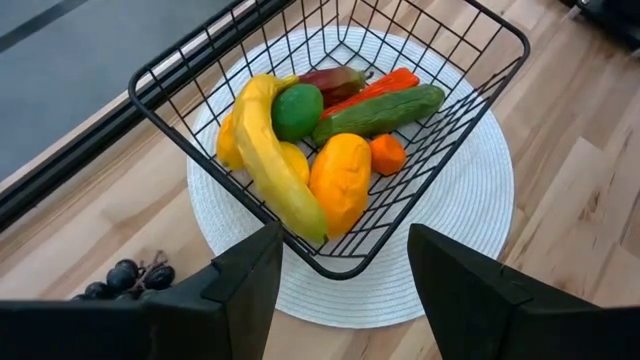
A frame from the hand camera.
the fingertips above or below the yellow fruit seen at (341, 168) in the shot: below
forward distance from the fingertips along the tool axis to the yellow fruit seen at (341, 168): 195 mm
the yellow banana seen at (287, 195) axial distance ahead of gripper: 158 mm
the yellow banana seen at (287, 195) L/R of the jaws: left
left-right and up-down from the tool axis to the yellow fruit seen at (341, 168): right: 7 mm, down: 36 mm
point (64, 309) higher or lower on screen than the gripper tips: lower
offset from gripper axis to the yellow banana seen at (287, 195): left: 40 mm, down: 49 mm
